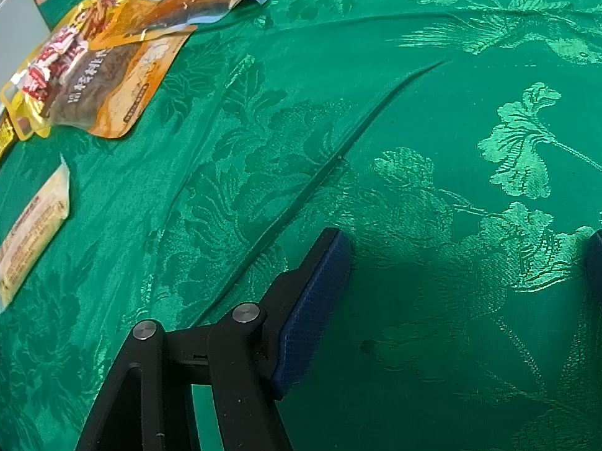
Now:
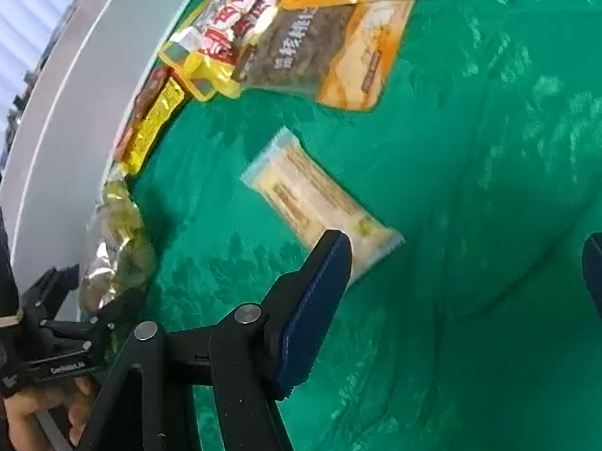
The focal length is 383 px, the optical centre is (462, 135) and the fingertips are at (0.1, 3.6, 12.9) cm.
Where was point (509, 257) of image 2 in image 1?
[205, 278]
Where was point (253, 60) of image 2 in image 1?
[57, 97]
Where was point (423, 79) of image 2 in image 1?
[170, 105]
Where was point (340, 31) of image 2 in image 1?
[124, 68]
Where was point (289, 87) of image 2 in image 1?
[76, 121]
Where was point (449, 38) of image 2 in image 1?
[203, 66]
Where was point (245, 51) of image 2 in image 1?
[55, 89]
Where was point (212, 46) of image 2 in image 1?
[31, 84]
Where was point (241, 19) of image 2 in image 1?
[58, 60]
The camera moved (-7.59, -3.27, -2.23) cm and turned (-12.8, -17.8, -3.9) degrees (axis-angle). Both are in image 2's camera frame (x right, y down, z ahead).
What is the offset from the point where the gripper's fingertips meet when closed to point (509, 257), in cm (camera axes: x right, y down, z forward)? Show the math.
Match in image 1: (205, 278)
Lens distortion: too large to triangulate
Estimated depth ≈ 15.9 cm
Right of the camera ≈ 2.0 cm
Down from the camera ≈ 5.3 cm
Offset = (right, down, depth) - fingertips = (2.0, 5.3, 15.9) - (0.1, 3.6, 12.9) = (1.9, 1.7, 3.0) cm
Between the fingers? no
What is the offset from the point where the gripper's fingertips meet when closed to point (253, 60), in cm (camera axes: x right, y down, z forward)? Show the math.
Match in image 1: (57, 97)
Lens distortion: too large to triangulate
Estimated depth ≈ 24.2 cm
Right of the camera ≈ -15.1 cm
Down from the camera ≈ -5.4 cm
Offset = (right, down, depth) - fingertips = (-15.1, -5.4, 24.2) - (0.1, 3.6, 12.9) = (-15.2, -9.0, 11.3) cm
Between the fingers? no
